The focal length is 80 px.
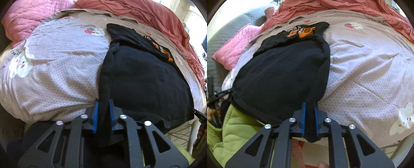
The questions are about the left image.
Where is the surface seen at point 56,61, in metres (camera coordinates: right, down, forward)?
(-0.098, -0.045, 0.142)

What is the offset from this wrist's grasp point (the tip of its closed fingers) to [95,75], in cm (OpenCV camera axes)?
(-1.4, -4.9, 1.8)

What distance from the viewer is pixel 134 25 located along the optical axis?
417 millimetres

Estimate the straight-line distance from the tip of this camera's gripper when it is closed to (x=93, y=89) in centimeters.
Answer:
2.8

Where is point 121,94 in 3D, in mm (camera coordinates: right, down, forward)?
(30, 21, 131)

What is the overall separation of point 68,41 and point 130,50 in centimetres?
19.1

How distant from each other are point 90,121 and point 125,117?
0.04 m

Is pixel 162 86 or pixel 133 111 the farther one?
pixel 162 86

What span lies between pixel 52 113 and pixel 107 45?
0.23 m

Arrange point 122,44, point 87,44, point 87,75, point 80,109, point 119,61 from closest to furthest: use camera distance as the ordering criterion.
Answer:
1. point 80,109
2. point 87,75
3. point 119,61
4. point 87,44
5. point 122,44

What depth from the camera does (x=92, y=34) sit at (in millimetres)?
254

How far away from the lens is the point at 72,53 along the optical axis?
0.558 feet

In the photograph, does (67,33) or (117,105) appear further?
(67,33)

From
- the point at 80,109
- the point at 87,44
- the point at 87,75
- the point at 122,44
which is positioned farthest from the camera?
the point at 122,44

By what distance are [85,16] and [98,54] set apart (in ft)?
1.26

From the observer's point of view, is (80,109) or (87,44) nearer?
(80,109)

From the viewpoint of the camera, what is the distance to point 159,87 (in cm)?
16.5

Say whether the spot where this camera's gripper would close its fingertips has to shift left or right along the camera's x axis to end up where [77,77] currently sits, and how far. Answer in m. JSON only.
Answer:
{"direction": "left", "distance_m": 0.045}

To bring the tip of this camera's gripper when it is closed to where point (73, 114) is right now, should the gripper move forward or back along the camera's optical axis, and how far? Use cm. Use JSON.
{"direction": "back", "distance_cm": 1.9}

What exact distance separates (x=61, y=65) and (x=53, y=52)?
0.217 ft

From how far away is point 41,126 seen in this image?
0.09 m

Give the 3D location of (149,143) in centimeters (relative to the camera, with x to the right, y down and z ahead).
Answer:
(3.6, 4.8, 4.1)

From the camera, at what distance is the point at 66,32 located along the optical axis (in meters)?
0.24

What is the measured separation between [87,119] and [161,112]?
15.8cm

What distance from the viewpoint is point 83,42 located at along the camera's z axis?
8.33 inches

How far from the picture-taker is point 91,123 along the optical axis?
0.07m

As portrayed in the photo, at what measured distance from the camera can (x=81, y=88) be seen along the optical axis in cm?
12.6
